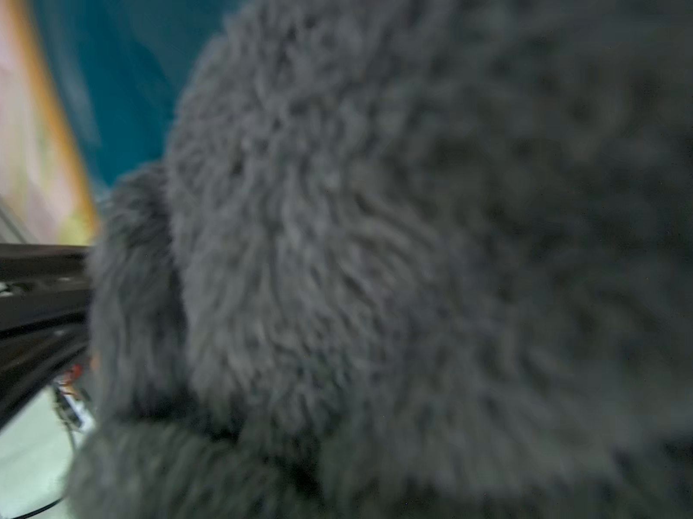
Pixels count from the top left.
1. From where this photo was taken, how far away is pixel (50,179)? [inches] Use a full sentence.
From where the picture was taken, pixel (50,179) is about 9in away.
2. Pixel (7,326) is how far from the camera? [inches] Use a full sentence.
The estimated depth of pixel (7,326) from the camera is 3in.
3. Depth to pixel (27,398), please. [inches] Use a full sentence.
Pixel (27,398) lies at roughly 3in from the camera.
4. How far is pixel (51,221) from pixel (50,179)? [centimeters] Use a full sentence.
Pixel (51,221) and pixel (50,179) are 4cm apart.
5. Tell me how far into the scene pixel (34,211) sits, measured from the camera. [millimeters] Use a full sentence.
From the lens, pixel (34,211) is about 256mm away.
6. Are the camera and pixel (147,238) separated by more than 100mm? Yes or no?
No
